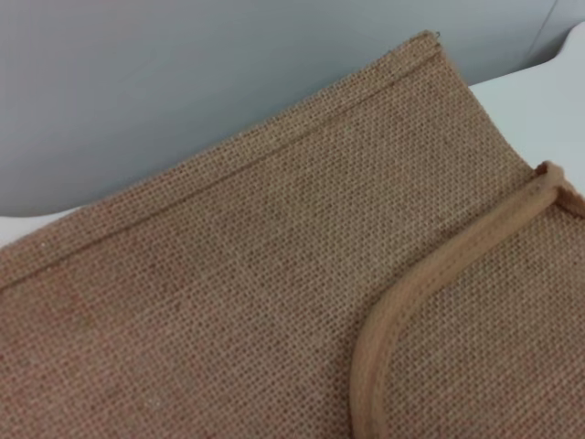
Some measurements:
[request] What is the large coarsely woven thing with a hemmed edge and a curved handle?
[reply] burlap-style bag
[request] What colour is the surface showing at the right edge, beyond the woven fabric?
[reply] It's white.
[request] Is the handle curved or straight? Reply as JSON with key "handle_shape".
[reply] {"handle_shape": "curved"}
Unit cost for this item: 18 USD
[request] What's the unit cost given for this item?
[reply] The unit cost is 18 USD.
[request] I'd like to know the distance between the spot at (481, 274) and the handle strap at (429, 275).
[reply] Roughly 0.9 inches.
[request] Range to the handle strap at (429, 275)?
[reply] Its depth is about 8.1 inches.
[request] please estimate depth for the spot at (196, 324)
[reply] Around 7.5 inches.
